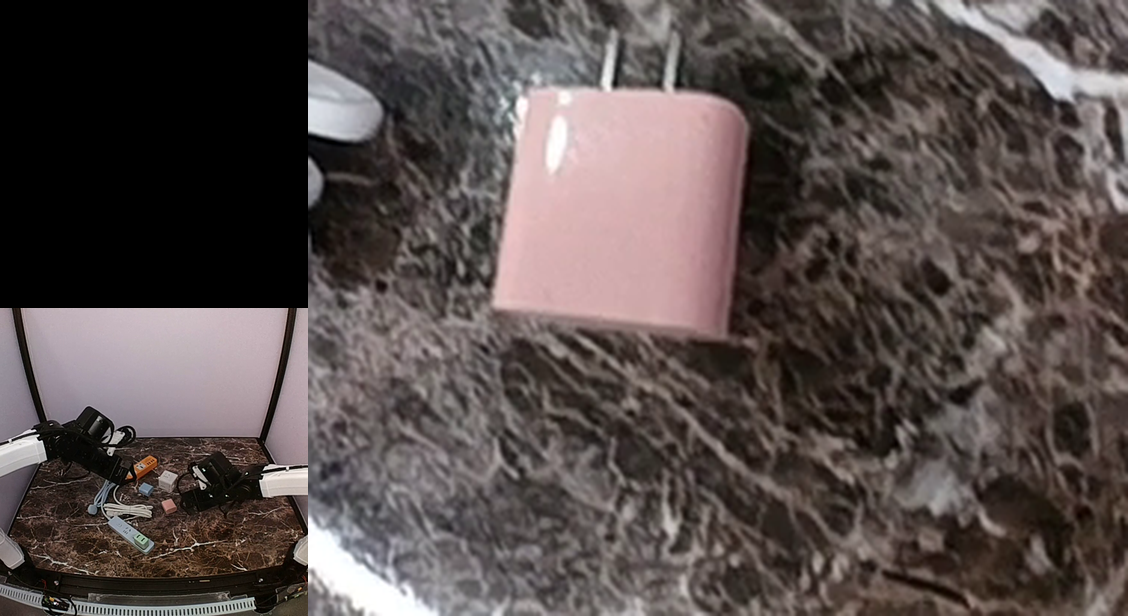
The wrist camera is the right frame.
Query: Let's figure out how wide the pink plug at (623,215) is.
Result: ~4.2cm.
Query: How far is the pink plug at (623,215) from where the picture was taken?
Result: ~17.8cm.
